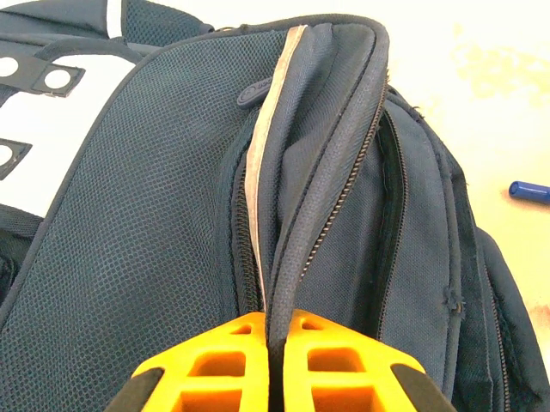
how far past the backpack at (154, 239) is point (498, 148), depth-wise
17.2 centimeters
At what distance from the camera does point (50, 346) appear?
11.2 centimeters
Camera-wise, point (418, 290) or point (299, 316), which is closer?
Point (299, 316)
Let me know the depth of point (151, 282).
11.8 centimeters
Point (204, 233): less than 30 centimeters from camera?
Yep
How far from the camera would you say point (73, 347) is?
11.2 centimeters
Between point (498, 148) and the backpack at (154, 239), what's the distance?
30.4 centimeters
